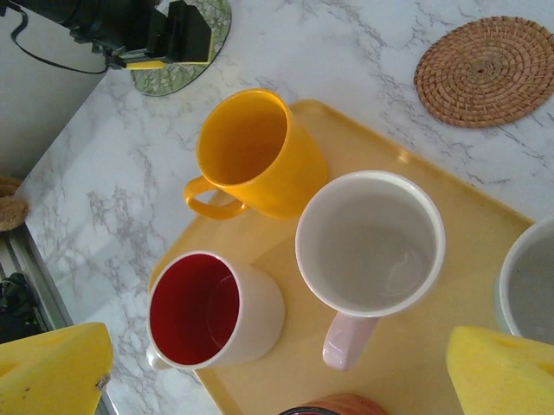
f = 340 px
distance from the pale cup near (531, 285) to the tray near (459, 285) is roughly 4.3cm
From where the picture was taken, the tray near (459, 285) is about 24.8cm away.
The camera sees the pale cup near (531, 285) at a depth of 22.3cm.
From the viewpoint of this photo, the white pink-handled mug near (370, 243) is 27.4cm away.
